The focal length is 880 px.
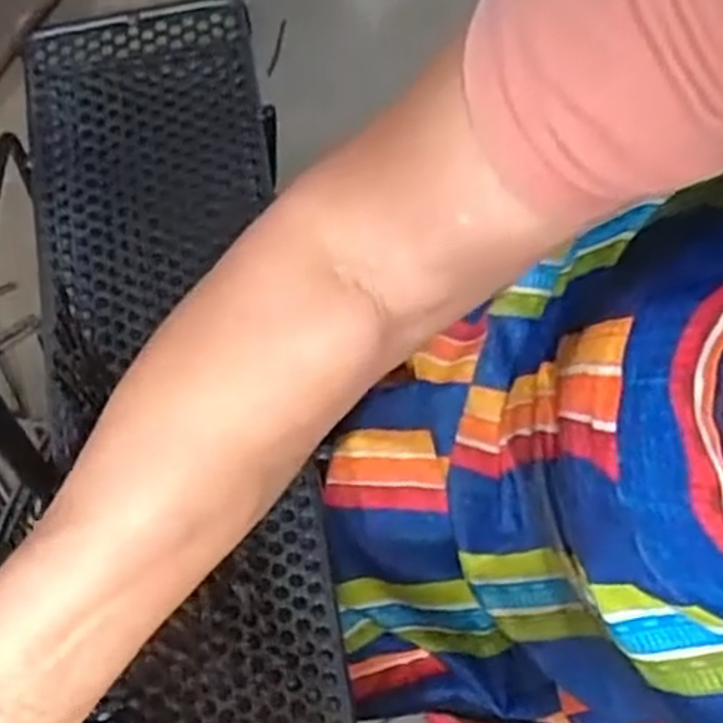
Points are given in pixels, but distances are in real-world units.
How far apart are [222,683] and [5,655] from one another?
0.164 m

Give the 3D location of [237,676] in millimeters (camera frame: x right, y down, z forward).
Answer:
(-61, 158, 423)

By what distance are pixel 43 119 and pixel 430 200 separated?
36.0 cm

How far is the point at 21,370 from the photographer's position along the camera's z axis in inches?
22.99

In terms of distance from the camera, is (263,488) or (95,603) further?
(263,488)

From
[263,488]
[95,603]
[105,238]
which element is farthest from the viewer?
[105,238]

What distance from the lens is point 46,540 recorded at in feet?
0.977

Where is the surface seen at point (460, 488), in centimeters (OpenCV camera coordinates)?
(5.7, 7.7, 54.2)

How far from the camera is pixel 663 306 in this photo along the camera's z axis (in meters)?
0.284

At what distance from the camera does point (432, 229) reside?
0.297m

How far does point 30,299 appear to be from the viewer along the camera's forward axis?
0.597 metres

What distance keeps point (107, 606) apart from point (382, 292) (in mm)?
146

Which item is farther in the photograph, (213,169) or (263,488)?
(213,169)

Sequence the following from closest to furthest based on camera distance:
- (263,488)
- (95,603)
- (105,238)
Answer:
(95,603)
(263,488)
(105,238)

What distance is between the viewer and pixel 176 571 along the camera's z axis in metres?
0.309

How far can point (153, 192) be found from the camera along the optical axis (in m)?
0.544

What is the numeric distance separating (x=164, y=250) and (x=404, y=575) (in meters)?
0.253

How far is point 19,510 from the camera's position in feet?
1.709

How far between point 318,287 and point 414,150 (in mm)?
55

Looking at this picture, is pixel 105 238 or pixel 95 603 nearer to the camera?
pixel 95 603

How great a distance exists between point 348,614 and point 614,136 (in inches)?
13.97

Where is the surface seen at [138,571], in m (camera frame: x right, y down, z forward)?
(-0.078, 0.073, 0.298)

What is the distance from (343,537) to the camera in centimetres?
56.8
